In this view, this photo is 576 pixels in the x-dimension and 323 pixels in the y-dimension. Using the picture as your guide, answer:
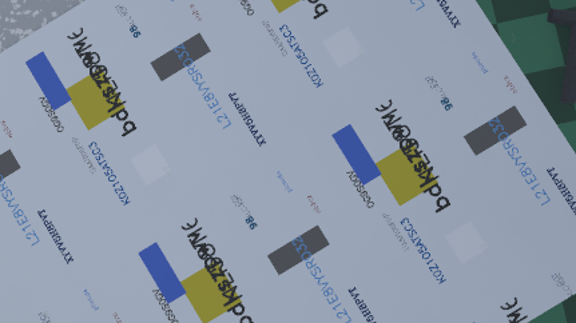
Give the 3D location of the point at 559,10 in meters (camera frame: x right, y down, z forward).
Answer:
(0.110, -0.062, 0.254)

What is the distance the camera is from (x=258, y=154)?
9.91 inches

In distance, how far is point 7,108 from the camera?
9.72 inches

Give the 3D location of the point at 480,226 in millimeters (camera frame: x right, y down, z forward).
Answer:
(78, 26, 256)

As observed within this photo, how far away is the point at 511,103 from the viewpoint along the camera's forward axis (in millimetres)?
256

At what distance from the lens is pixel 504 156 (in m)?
0.256

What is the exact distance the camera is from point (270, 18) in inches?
9.92

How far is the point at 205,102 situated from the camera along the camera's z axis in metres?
0.251

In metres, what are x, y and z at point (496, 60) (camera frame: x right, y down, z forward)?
(0.086, -0.042, 0.256)

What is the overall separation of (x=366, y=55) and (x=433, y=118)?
0.124ft

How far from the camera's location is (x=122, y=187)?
24.9 cm

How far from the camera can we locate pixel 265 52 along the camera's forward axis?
0.826 feet

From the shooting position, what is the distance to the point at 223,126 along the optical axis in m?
0.251
